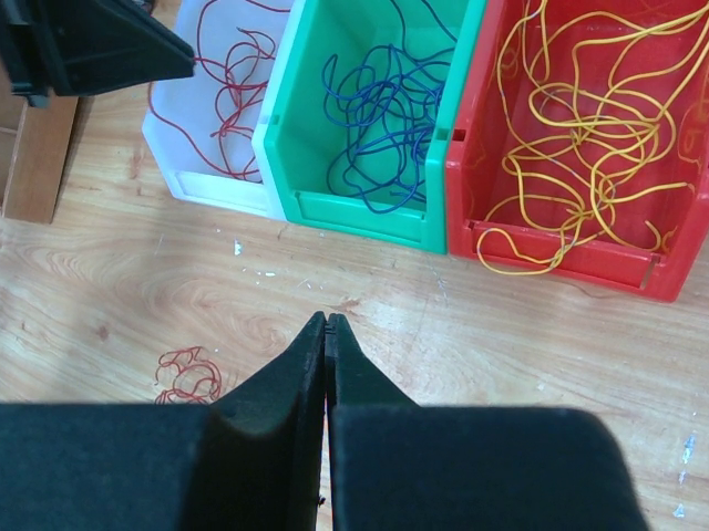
From where the picture was taken, the green bin at x=360, y=212 is about 30.5 cm away.
For the red bin at x=571, y=266 versus the spot at pixel x=153, y=268, the deeper object is the spot at pixel x=153, y=268.
As far as I can tell, the spot at pixel x=705, y=186 is 20.0 cm from the camera.
The photo places the spot at pixel x=264, y=254 at a depth of 38.9 cm.
The camera is separated from the spot at pixel x=420, y=381 by 31.6 cm.
The distance between the lens and the spot at pixel x=520, y=32 is 27.1 cm.
From the camera's viewpoint, the farther of the spot at pixel x=167, y=349 and the spot at pixel x=575, y=386 is the spot at pixel x=167, y=349.
From the spot at pixel x=520, y=32 to the red bin at x=571, y=266 it is 13.6 cm.
